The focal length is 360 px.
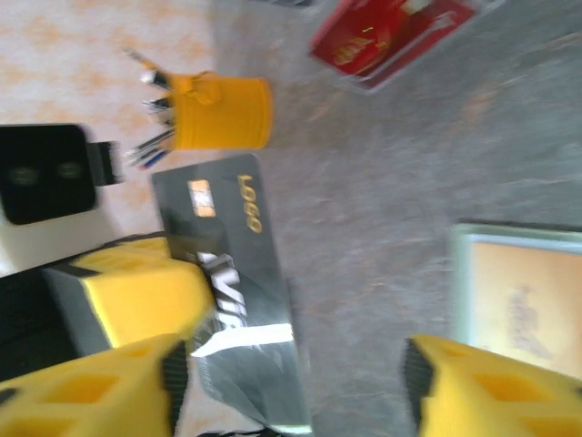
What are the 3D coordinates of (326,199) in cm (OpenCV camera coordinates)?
(3.0, -1.5, 33.9)

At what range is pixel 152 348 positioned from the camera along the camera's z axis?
0.264ft

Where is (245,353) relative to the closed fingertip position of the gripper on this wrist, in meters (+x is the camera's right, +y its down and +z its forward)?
(-0.016, 0.009, 0.019)

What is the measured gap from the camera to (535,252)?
161 mm

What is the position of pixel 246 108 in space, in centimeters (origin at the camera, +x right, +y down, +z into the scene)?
(-5.7, -12.7, 42.2)

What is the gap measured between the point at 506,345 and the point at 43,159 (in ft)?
0.77

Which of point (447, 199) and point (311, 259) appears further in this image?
point (311, 259)

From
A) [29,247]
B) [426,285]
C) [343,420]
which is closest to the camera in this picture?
[29,247]

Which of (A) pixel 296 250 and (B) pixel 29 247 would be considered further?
(A) pixel 296 250

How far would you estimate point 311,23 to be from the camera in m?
0.33

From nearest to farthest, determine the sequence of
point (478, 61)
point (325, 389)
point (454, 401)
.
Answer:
1. point (454, 401)
2. point (478, 61)
3. point (325, 389)

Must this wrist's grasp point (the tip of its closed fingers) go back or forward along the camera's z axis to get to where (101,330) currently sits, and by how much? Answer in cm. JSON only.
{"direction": "forward", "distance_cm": 2.0}

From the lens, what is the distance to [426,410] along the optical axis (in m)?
0.08

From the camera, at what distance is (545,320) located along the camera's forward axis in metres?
0.16

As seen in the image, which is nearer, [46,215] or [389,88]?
[46,215]

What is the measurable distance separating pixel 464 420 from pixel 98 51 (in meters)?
0.77

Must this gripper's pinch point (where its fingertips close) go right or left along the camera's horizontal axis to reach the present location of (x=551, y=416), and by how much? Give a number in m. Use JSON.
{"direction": "right", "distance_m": 0.041}

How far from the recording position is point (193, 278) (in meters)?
0.11

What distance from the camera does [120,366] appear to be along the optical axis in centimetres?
7.2

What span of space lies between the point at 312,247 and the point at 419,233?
15.6cm

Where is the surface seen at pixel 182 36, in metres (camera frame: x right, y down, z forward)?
(-0.222, -0.352, 0.696)

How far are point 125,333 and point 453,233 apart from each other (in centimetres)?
17.8

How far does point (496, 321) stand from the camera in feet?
0.59

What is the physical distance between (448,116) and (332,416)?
0.32 m

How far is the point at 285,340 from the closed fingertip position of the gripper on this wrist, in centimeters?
0.7

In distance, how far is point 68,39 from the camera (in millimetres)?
616

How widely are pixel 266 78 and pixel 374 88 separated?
218 mm
